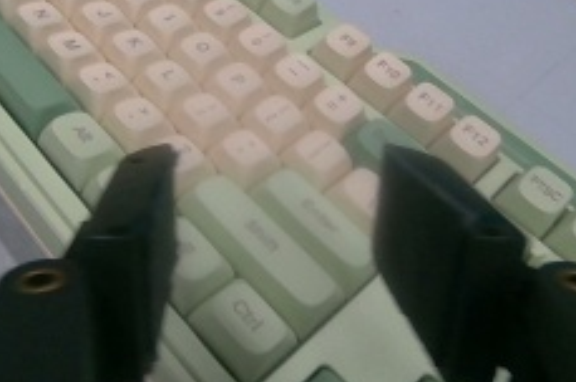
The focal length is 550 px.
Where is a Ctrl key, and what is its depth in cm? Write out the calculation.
Position in the image: (242, 330)
Edges: (213, 298), (273, 365)
Size in pixels = √((273 - 213)² + (365 - 298)²) = 90 px
Physical size ≈ 2.1 cm
Distance from the camera = focal length × physical size / size in pixels = 550 × 2.1 / 90 = 12.8 cm
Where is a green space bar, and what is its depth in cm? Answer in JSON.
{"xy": [13, 74], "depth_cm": 16.8}
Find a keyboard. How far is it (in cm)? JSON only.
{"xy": [99, 33], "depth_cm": 18.9}
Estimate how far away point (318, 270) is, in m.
0.143
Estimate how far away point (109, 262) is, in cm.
7.3
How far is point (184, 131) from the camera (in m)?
0.171
